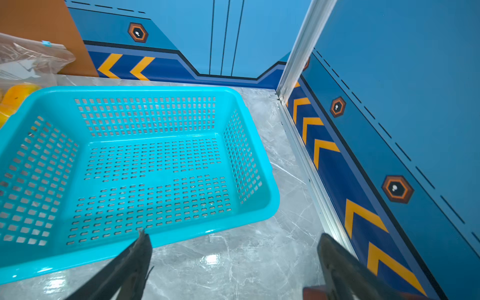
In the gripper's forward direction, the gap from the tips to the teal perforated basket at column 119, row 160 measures 22.2 centimetres.
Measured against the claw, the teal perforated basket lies left.
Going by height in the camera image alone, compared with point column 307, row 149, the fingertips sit lower.
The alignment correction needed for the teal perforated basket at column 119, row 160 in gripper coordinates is 23.2 centimetres to the left and 8.5 centimetres down.
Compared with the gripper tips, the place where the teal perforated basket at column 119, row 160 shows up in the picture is higher.
